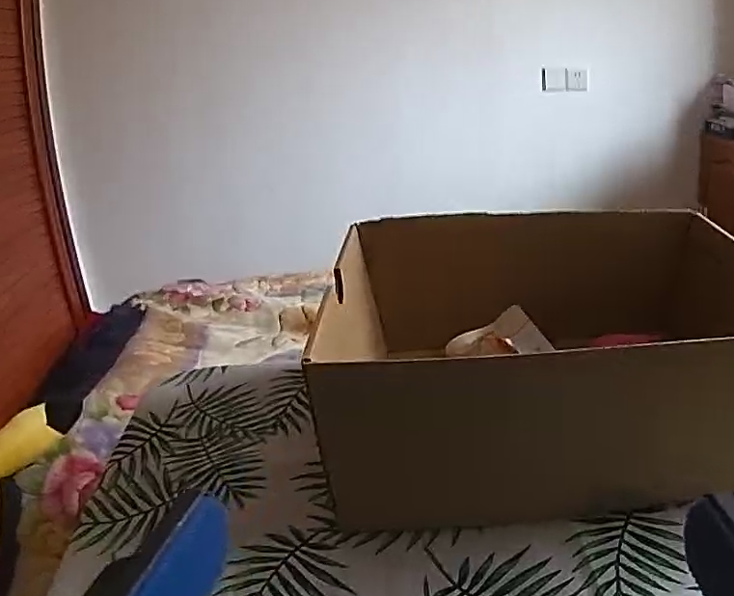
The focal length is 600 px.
[INFO] the spot at column 165, row 27 z-depth: 73.4 in
[INFO] farther one between the spot at column 367, row 591 and the spot at column 132, row 483: the spot at column 132, row 483
[INFO] lens-to-spot at column 326, row 462 distance: 12.3 in
[INFO] the spot at column 132, row 483 to the spot at column 165, row 27 straight line: 75.1 in
[INFO] camera range to the spot at column 589, row 220: 18.7 in
[INFO] nearest to cam (the spot at column 480, row 464|the spot at column 137, row 349): the spot at column 480, row 464
[INFO] direct distance the spot at column 326, row 462–the spot at column 367, row 591: 3.0 in
